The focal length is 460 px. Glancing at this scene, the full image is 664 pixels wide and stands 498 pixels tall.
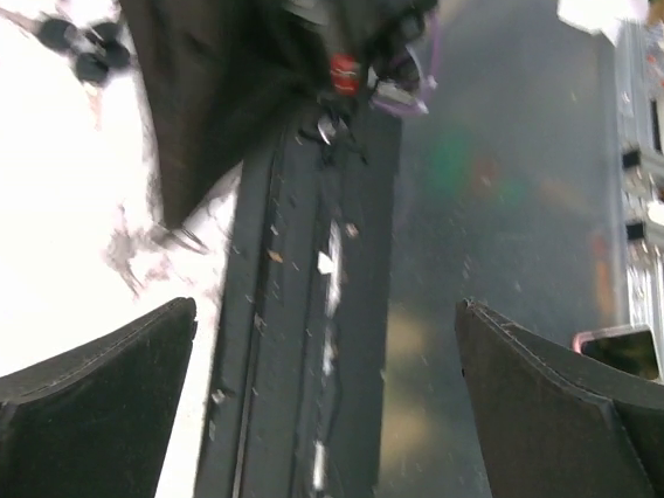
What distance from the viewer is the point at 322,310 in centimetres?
41.3

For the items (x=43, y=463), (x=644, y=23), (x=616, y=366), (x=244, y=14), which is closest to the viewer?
(x=43, y=463)

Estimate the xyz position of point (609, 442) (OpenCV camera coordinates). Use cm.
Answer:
(3.9, 2.7, 6.2)

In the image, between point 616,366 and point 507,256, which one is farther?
point 616,366

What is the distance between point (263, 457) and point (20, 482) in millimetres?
327

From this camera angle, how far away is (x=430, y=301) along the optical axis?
0.465 m

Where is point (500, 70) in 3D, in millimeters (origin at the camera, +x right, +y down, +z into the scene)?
(215, -226, 573)

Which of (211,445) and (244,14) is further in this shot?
(211,445)

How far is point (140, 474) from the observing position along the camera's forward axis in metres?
0.110

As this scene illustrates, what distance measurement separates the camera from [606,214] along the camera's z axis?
0.620m

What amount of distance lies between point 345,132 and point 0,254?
302mm

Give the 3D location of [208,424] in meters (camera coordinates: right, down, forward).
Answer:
(-0.096, 0.137, 0.356)

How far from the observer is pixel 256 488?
0.362 metres

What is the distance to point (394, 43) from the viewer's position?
1.227ft

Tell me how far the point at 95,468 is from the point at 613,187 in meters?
0.718

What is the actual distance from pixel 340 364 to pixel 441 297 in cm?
13.3

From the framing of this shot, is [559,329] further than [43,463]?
Yes

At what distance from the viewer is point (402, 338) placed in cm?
44.3

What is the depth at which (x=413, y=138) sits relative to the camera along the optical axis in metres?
0.492

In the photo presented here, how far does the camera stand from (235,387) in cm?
37.0

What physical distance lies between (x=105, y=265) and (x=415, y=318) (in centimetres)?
28.0

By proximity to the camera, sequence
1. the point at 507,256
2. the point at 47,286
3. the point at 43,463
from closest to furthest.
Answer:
the point at 43,463 → the point at 47,286 → the point at 507,256
